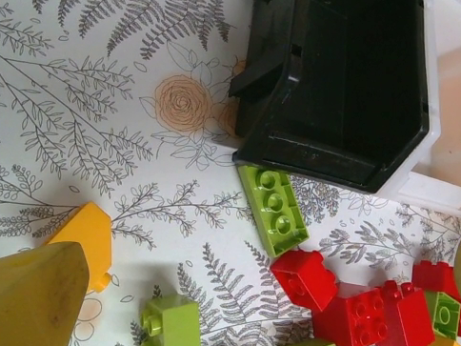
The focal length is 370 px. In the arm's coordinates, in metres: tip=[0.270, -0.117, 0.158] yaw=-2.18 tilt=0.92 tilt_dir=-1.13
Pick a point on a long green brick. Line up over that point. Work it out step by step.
Long green brick: at (282, 230)
Spot straight below the gripper: (130, 249)
Error right in the picture ≈ 0.099 m
Error up in the picture ≈ 0.010 m
Picture right, in the arm's axes = (cos(yaw), sin(yaw)) = (cos(-2.18), sin(-2.18)) = (-0.572, -0.820)
Picture up, in the arm's axes = (-sin(yaw), cos(yaw)) = (0.820, -0.572)
Move = error right × picture right + error up × picture up = 0.099 × (-0.572, -0.820) + 0.010 × (0.820, -0.572) = (-0.048, -0.087) m
Goal = tip + move = (0.270, -0.117) + (-0.048, -0.087) = (0.222, -0.204) m
Length of the move = √((-0.048)² + (-0.087)²) = 0.099 m
Lined up before the move (within 0.02 m)? 0.099 ≥ 0.02, so no
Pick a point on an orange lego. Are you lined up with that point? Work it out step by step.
Orange lego: at (90, 227)
Spot straight below the gripper: (130, 249)
Error right in the picture ≈ -0.027 m
Error up in the picture ≈ 0.011 m
Picture right, in the arm's axes = (cos(yaw), sin(yaw)) = (cos(-2.18), sin(-2.18)) = (-0.572, -0.820)
Picture up, in the arm's axes = (-sin(yaw), cos(yaw)) = (0.820, -0.572)
Move = error right × picture right + error up × picture up = -0.027 × (-0.572, -0.820) + 0.011 × (0.820, -0.572) = (0.024, 0.016) m
Goal = tip + move = (0.270, -0.117) + (0.024, 0.016) = (0.294, -0.101) m
Length of the move = √(0.024² + 0.016²) = 0.029 m
Lined up (within 0.02 m)? 0.029 ≥ 0.02, so no
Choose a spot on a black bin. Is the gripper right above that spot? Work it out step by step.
Black bin: at (330, 89)
Spot straight below the gripper: (130, 249)
Error right in the picture ≈ 0.155 m
Error up in the picture ≈ 0.128 m
Picture right, in the arm's axes = (cos(yaw), sin(yaw)) = (cos(-2.18), sin(-2.18)) = (-0.572, -0.820)
Picture up, in the arm's axes = (-sin(yaw), cos(yaw)) = (0.820, -0.572)
Move = error right × picture right + error up × picture up = 0.155 × (-0.572, -0.820) + 0.128 × (0.820, -0.572) = (0.016, -0.200) m
Goal = tip + move = (0.270, -0.117) + (0.016, -0.200) = (0.286, -0.317) m
Length of the move = √(0.016² + (-0.200)²) = 0.201 m
Lined up (within 0.02 m)? 0.201 ≥ 0.02, so no
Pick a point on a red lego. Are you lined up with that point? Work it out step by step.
Red lego: at (310, 286)
Spot straight below the gripper: (130, 249)
Error right in the picture ≈ 0.103 m
Error up in the picture ≈ -0.024 m
Picture right, in the arm's axes = (cos(yaw), sin(yaw)) = (cos(-2.18), sin(-2.18)) = (-0.572, -0.820)
Picture up, in the arm's axes = (-sin(yaw), cos(yaw)) = (0.820, -0.572)
Move = error right × picture right + error up × picture up = 0.103 × (-0.572, -0.820) + (-0.024) × (0.820, -0.572) = (-0.079, -0.071) m
Goal = tip + move = (0.270, -0.117) + (-0.079, -0.071) = (0.191, -0.188) m
Length of the move = √((-0.079)² + (-0.071)²) = 0.106 m
Lined up (within 0.02 m)? 0.106 ≥ 0.02, so no
